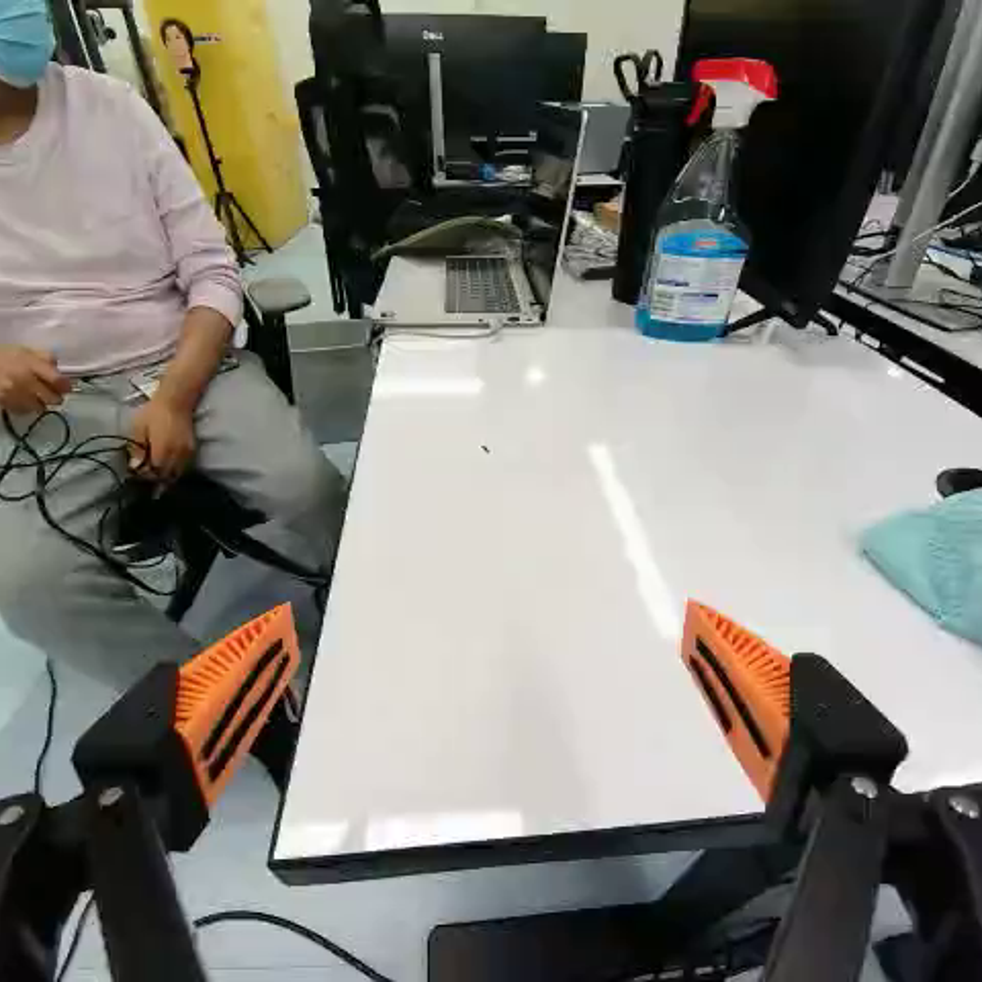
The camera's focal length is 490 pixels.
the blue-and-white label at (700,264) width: 9.6 cm
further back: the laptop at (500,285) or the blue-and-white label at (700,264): the laptop
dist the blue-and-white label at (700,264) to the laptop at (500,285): 28.0 cm
